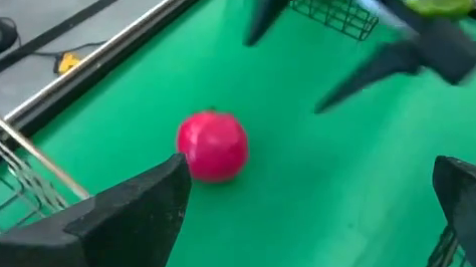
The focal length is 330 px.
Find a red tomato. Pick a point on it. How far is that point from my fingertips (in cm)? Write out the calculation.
Where the fingertips would meet: pixel (315, 169), depth: about 11.0 cm
Red tomato: pixel (212, 135), depth: about 28.6 cm
Ahead = object depth - fingertip depth = 28.6 - 11.0 = 17.6 cm
Right of the fingertips: about -7.4 cm
Down from the fingertips: about 0.0 cm
Distance = sqrt(ahead^2 + right^2 + down^2) = sqrt(17.6^2 + (-7.4)^2 + 0.0^2) = 19.1 cm
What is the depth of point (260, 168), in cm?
34.4
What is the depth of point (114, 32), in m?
1.659
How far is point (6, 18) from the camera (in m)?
1.618
